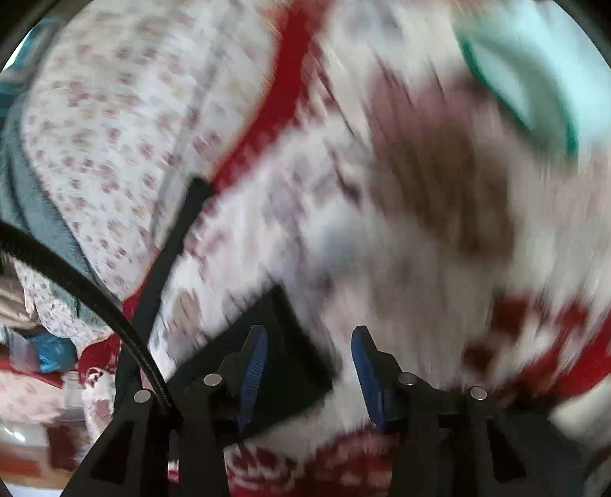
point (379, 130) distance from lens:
20.0 centimeters
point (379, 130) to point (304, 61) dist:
15.5 centimeters
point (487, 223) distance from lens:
12.5 centimeters
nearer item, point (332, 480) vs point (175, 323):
Point (332, 480)
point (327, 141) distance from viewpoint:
25.8 centimeters
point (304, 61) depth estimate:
24.5 centimeters
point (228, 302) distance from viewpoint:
25.1 centimeters
